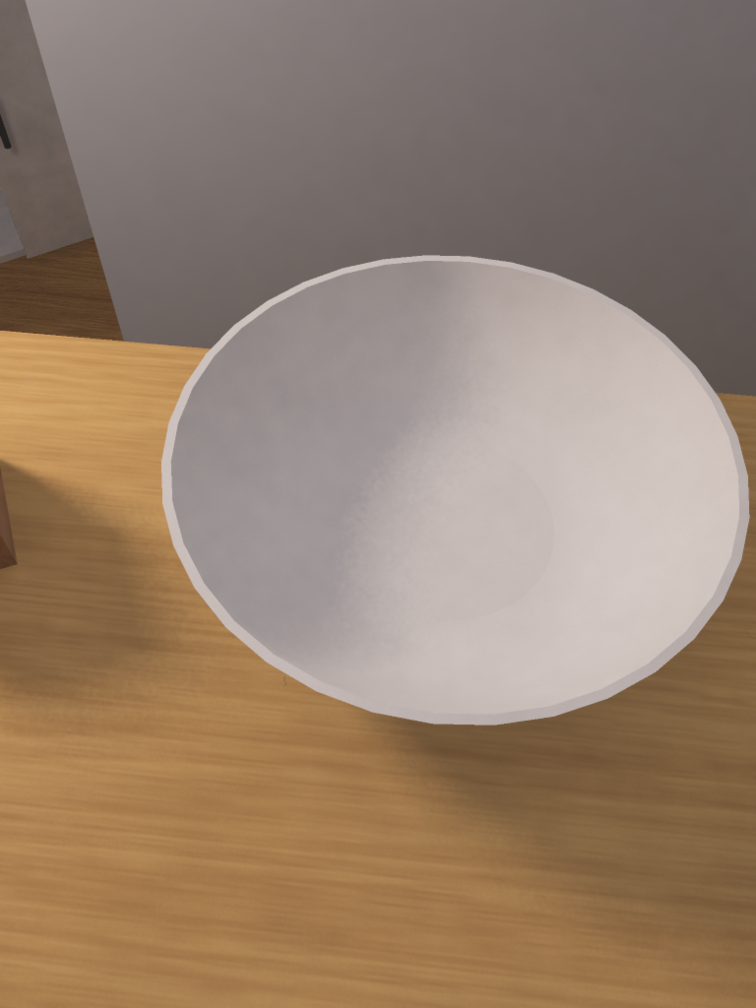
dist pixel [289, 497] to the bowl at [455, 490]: 6.0 centimeters
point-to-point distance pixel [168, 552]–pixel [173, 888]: 11.3 centimeters
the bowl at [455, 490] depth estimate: 34.4 centimeters
